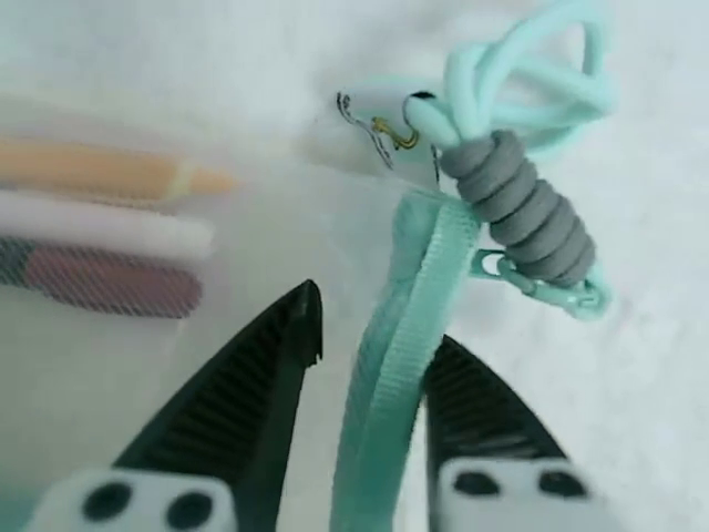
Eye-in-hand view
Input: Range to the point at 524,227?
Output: It's 101 millimetres away.
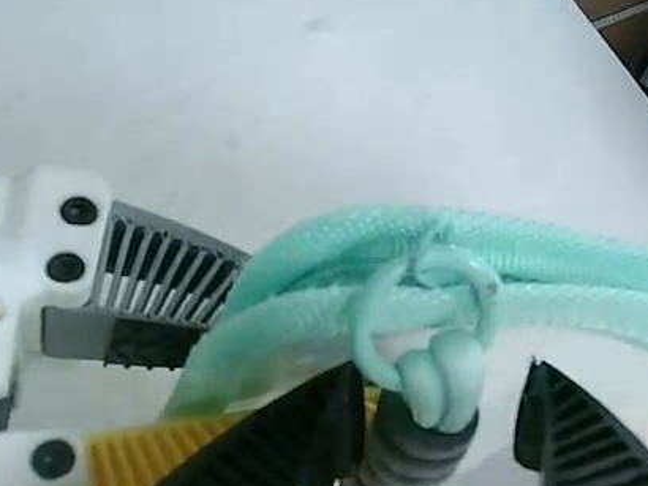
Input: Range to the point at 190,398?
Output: It's 139 millimetres away.
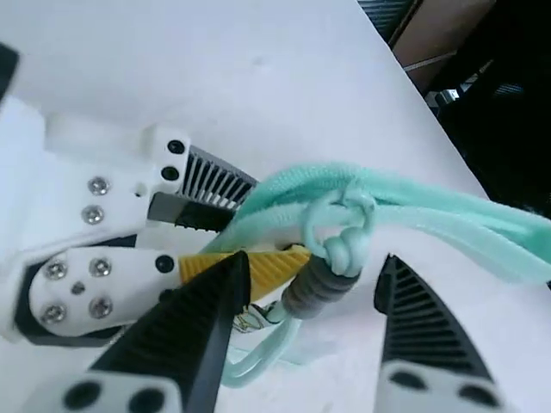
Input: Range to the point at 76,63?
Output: It's 349 millimetres away.
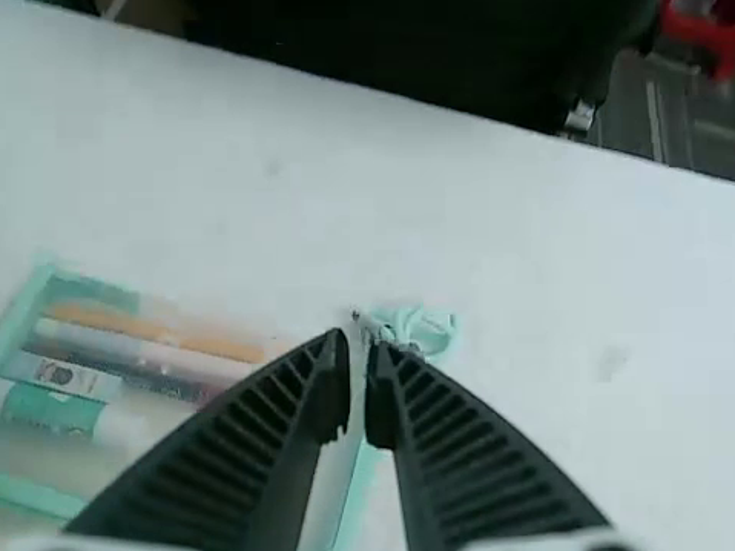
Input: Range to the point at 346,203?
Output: It's 479 millimetres away.
